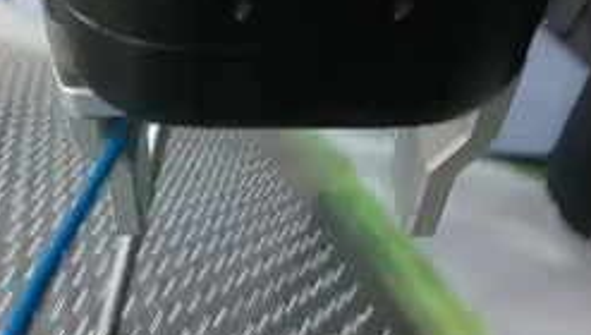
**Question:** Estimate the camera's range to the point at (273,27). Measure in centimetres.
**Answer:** I'd say 8.5 cm.

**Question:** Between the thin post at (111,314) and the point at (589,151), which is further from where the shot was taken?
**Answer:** The point at (589,151) is deeper.

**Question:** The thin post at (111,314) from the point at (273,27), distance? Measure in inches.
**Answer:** roughly 7.7 in

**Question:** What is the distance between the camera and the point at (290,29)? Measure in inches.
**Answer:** That's 3.4 in.

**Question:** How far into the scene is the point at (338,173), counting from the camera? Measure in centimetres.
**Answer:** I'd estimate 57.3 cm.

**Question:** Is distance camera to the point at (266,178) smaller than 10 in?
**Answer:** No.

